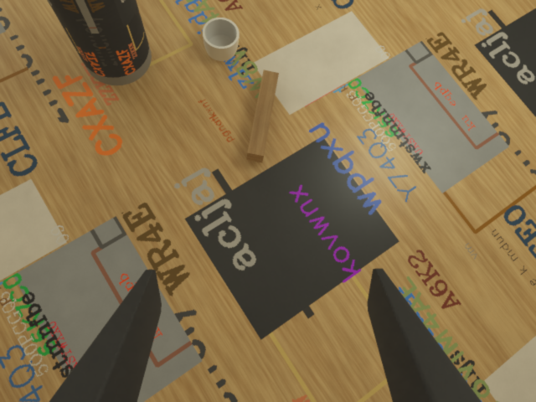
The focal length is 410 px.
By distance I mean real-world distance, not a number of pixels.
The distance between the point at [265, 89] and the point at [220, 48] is 6 centimetres.
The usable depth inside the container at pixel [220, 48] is 2 centimetres.
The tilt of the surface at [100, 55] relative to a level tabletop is 90 degrees.
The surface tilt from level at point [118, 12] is 90 degrees.
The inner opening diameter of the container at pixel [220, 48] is 3 centimetres.
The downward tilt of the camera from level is 74 degrees.
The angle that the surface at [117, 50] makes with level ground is 90 degrees.
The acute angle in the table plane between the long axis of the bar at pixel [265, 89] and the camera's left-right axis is 81 degrees.
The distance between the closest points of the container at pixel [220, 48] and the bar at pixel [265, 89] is 4 centimetres.
